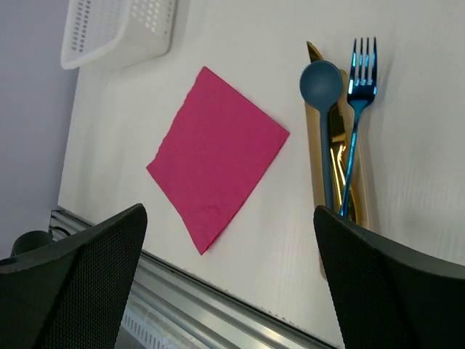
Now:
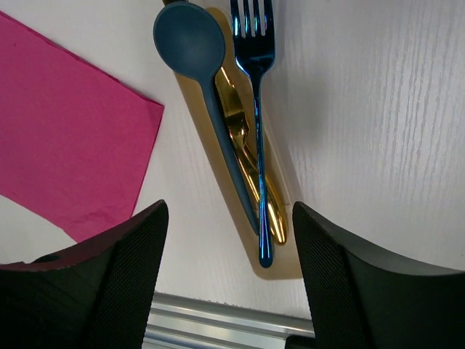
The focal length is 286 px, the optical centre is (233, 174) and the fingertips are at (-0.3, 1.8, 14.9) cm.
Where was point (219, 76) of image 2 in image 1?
[334, 110]
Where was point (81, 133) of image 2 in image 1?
[228, 146]
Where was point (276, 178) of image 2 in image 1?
[360, 197]
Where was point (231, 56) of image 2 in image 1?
[345, 94]
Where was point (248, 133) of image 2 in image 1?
[345, 153]
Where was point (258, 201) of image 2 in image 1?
[340, 208]
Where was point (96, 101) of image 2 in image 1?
[247, 126]
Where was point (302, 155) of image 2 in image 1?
[385, 184]
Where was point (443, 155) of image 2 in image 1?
out of view
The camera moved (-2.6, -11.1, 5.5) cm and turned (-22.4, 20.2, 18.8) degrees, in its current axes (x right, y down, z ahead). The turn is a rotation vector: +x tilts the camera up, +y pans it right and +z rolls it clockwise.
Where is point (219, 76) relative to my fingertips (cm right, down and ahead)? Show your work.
Same point in image 1: (334, 110)
Lens distortion: small
Corrected for the turn = (334, 110) rotated by (22.4, -20.2, -18.8) degrees = (189, -37)
Shift in y = -37 - 76 = -113 px
Pixels from centre = -37 - 174 = -211 px
Depth = (focal length · move down - pixels from centre · move ahead) / shift = (286 · (-11.1) - (-211) · 5.5) / (-113) = (-3174.6 - (-1160.5)) / (-113) = -2014.1 / (-113) = 17.8 cm
Right of the camera = (x - centre x) · depth / focal length = (219 - 233) · 17.8 / 286 = -0.9 cm
Down from the camera = (y - centre y) · depth / focal length = (76 - 174) · 17.8 / 286 = -6.1 cm
Offset = (right, down, depth) - fingertips = (-0.9, -6.1, 17.8) - (-0.3, 1.8, 14.9) = (-0.6, -7.9, 2.9) cm
If I closed now, would that point be between the fingertips? no
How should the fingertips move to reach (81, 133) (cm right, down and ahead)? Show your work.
Same point in image 1: (228, 146)
Lens distortion: small
Corrected for the turn = (228, 146) rotated by (22.4, -20.2, -18.8) degrees = (82, 38)
Shift in y = 38 - 133 = -95 px
Pixels from centre = 38 - 174 = -136 px
Depth = (focal length · move down - pixels from centre · move ahead) / shift = (286 · (-11.1) - (-136) · 5.5) / (-95) = (-3174.6 - (-748)) / (-95) = -2426.6 / (-95) = 25.5 cm
Right of the camera ≈ -13.7 cm
Down from the camera ≈ -3.7 cm
Offset = (right, down, depth) - fingertips = (-13.7, -3.7, 25.5) - (-0.3, 1.8, 14.9) = (-13.4, -5.5, 10.6) cm
If I closed now, would that point be between the fingertips? no
